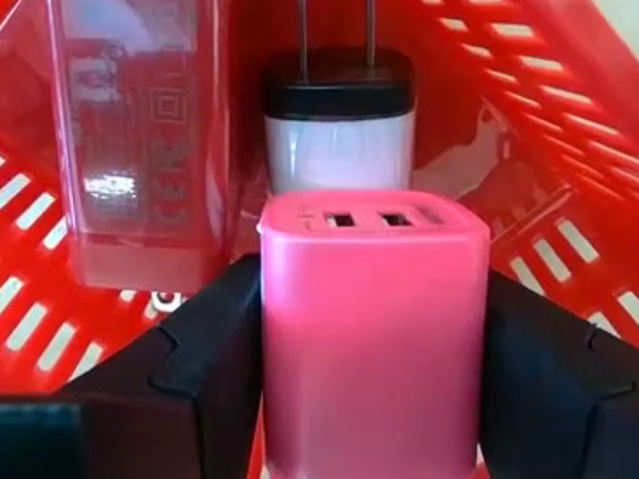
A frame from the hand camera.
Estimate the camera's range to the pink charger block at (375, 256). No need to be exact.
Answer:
77 mm
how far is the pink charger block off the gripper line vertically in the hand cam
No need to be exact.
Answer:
up 21 mm
